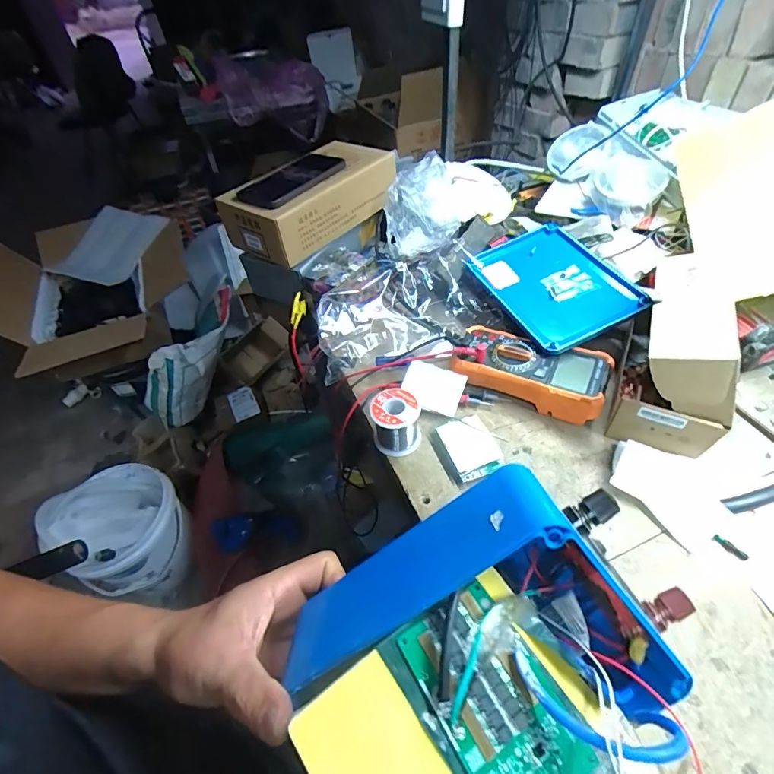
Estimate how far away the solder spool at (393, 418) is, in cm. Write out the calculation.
Edges: (393, 387), (393, 457)
Physical size ≈ 7.7 cm
Size in pixels = 457 - 387 = 70 px
Focal length ≈ 420 px
Distance = focal length × physical size / size in pixels = 420 × 7.7 / 70 = 46.2 cm
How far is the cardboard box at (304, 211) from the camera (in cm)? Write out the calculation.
Edges: (229, 240), (395, 158)
Physical size ≈ 29.1 cm
Size in pixels = √((395 - 229)² + (240 - 158)²) = 185 px
Distance = focal length × physical size / size in pixels = 420 × 29.1 / 185 = 66.1 cm
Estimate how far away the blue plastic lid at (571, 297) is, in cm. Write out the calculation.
Edges: (467, 262), (652, 304)
Physical size ≈ 24.6 cm
Size in pixels = √((652 - 467)² + (304 - 262)²) = 190 px
Distance = focal length × physical size / size in pixels = 420 × 24.6 / 190 = 54.4 cm
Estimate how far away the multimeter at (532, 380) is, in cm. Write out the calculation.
Edges: (450, 358), (605, 396)
Physical size ≈ 19.1 cm
Size in pixels = √((605 - 450)² + (396 - 358)²) = 160 px
Distance = focal length × physical size / size in pixels = 420 × 19.1 / 160 = 50.1 cm
